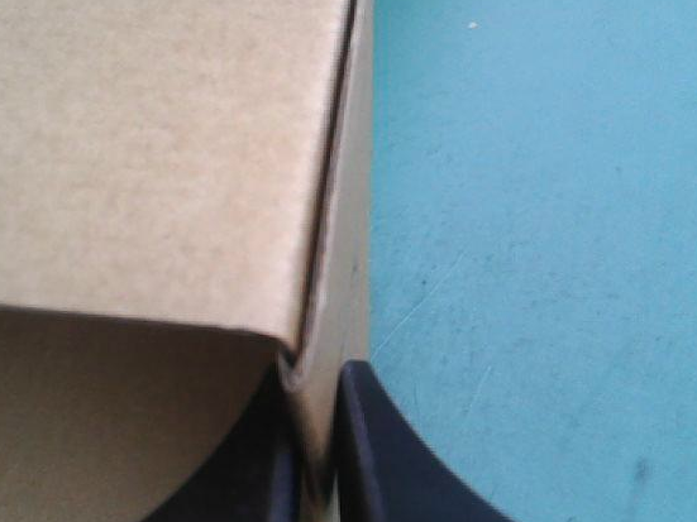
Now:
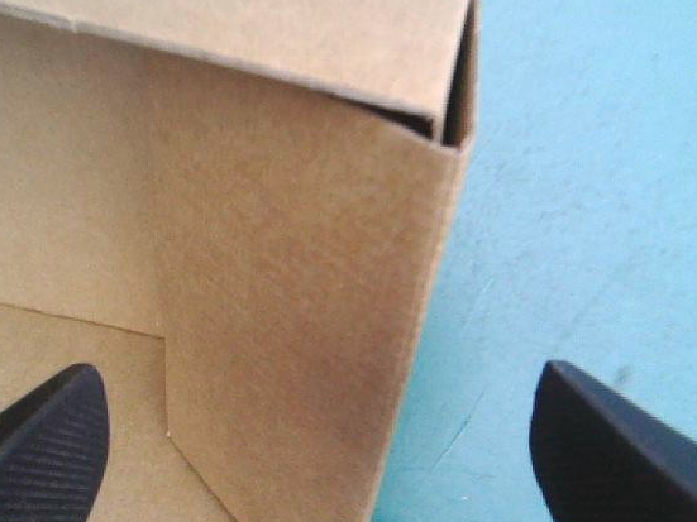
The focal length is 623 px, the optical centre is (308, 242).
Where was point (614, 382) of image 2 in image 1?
[633, 477]
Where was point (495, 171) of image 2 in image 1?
[483, 262]
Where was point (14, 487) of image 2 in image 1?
on the gripper
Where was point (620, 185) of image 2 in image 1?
[605, 275]
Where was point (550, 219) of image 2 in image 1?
[543, 307]
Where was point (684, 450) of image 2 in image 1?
on the gripper
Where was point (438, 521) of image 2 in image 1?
out of view
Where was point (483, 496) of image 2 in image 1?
out of view
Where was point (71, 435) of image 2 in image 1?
on the gripper
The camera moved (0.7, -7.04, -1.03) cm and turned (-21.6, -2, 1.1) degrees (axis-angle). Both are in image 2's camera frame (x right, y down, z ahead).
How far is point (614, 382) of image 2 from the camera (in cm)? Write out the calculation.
In image 1: (633, 477)
Lens distortion: small
Corrected for the turn = (633, 477) rotated by (21.6, 2, -1.1) degrees = (642, 228)
Disparity in y = 228 − 382 = -154 px
Pixels from centre = 228 − 242 = -14 px
Depth = (focal length × move down − pixels from centre × move ahead) ÷ disparity = (623 × (-7.04) − (-14) × (-1.03)) ÷ (-154) = (-4385.92 − 14.42) ÷ (-154) = -4400.34 ÷ (-154) = 28.6 cm
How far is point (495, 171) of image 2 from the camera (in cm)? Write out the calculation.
In image 1: (483, 262)
Lens distortion: small
Corrected for the turn = (483, 262) rotated by (21.6, 2, -1.1) degrees = (517, 13)
Disparity in y = 13 − 171 = -158 px
Pixels from centre = 13 − 242 = -229 px
Depth = (focal length × move down − pixels from centre × move ahead) ÷ disparity = (623 × (-7.04) − (-229) × (-1.03)) ÷ (-158) = (-4385.92 − 235.87) ÷ (-158) = -4621.79 ÷ (-158) = 29.3 cm
